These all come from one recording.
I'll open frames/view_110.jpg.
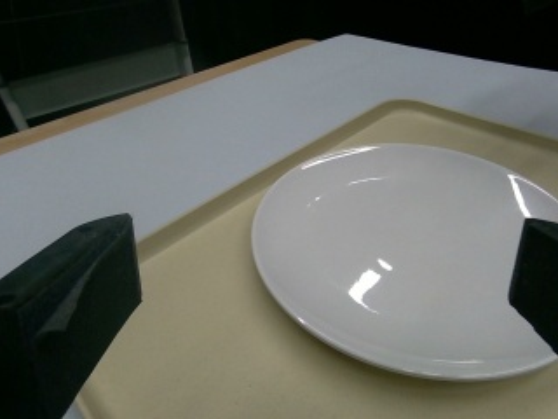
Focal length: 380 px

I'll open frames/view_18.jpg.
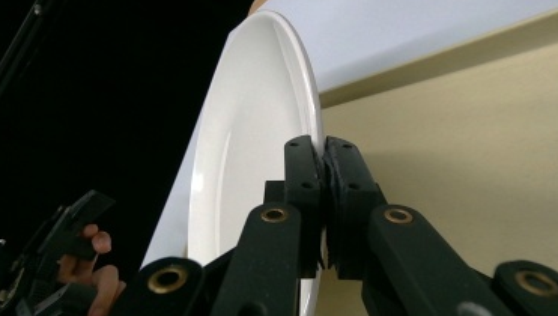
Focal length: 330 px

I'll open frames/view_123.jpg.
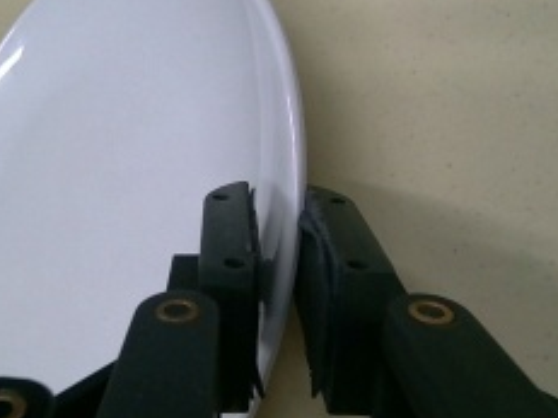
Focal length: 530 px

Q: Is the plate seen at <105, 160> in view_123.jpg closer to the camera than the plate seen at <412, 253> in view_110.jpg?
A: Yes
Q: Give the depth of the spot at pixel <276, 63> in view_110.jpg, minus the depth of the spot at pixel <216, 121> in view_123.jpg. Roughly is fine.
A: 43 centimetres
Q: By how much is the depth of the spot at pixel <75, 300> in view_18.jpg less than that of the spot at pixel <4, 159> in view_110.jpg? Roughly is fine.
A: 14 centimetres
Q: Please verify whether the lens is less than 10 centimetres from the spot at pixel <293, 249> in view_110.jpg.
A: No
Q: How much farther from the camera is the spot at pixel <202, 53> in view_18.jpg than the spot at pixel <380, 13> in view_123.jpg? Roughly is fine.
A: 108 centimetres
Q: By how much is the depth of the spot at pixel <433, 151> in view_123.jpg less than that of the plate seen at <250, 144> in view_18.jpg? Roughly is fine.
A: 10 centimetres
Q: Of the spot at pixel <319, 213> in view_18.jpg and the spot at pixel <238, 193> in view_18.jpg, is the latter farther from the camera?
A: Yes
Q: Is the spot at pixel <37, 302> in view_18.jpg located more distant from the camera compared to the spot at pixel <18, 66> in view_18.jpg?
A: No
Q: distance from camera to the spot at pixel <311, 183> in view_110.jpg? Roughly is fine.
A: 30 centimetres
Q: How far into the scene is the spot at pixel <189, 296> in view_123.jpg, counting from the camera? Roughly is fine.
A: 7 centimetres
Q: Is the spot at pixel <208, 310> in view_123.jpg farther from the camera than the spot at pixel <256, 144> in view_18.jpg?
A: No
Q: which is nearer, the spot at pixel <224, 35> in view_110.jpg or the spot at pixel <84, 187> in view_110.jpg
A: The spot at pixel <84, 187> in view_110.jpg
